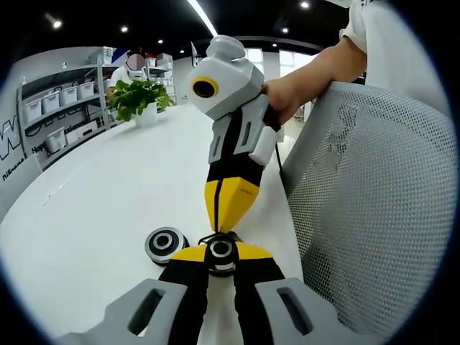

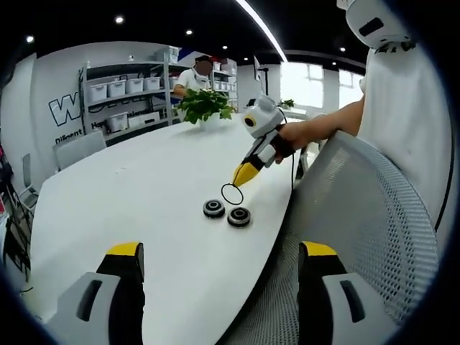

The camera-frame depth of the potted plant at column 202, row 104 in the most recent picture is 35 inches.
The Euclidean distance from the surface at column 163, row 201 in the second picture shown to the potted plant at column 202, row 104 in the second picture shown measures 29 inches.
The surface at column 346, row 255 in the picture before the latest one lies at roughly 4 inches from the camera.
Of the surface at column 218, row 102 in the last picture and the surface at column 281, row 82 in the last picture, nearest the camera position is the surface at column 218, row 102 in the last picture.
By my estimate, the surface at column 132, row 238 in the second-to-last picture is 6 inches from the camera.
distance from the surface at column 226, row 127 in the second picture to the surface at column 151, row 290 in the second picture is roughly 42 inches
